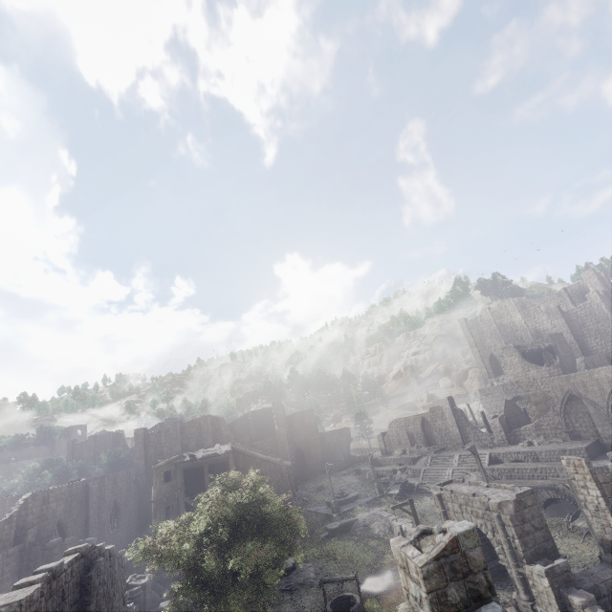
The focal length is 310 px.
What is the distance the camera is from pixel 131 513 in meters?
37.5

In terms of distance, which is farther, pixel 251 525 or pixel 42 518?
pixel 42 518

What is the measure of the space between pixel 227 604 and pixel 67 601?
20.6ft

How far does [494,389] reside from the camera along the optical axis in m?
51.1

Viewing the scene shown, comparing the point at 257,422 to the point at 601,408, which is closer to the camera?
the point at 601,408

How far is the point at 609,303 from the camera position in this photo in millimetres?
44469

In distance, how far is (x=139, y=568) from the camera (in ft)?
80.0

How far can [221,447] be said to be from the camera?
1213 inches

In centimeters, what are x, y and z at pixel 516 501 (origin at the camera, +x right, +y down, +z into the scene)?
(1068, 991, 1550)

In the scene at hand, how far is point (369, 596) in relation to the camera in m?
18.6

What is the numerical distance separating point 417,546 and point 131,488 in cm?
4417

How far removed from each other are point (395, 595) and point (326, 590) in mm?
4597

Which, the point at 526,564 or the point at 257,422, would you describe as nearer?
the point at 526,564

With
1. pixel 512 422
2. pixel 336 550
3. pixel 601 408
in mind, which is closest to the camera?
pixel 336 550

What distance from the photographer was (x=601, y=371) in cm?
2731

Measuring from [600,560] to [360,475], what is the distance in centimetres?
3323

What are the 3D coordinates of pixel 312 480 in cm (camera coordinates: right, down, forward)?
(100, 2818, 4941)

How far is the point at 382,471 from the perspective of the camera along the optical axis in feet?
141

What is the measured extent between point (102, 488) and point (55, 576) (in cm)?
2782

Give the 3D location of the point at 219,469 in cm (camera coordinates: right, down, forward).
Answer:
(-863, 1627, 3053)

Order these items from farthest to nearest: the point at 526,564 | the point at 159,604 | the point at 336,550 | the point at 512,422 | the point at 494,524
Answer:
1. the point at 512,422
2. the point at 336,550
3. the point at 159,604
4. the point at 494,524
5. the point at 526,564

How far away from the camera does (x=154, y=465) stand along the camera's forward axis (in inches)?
1105

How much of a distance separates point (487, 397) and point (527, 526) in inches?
1659
